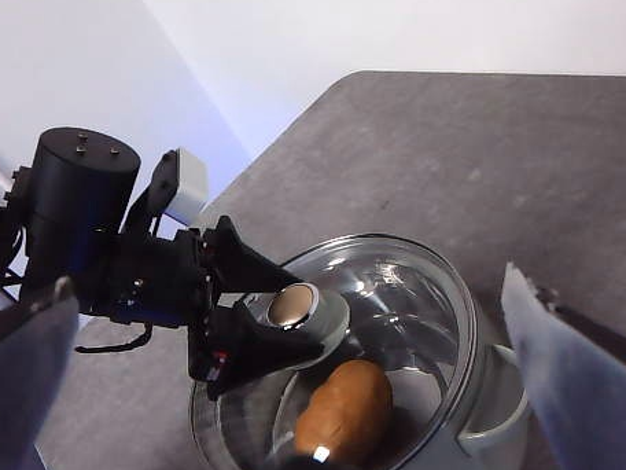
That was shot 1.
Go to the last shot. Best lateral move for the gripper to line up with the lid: right.
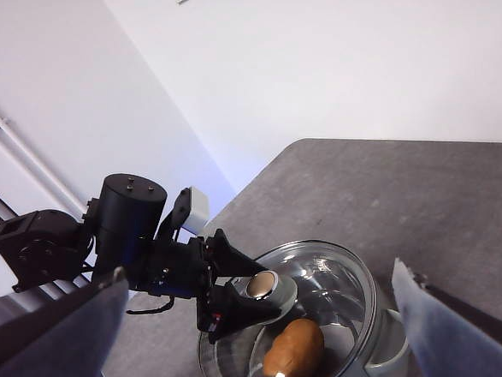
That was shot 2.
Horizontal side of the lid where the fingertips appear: left
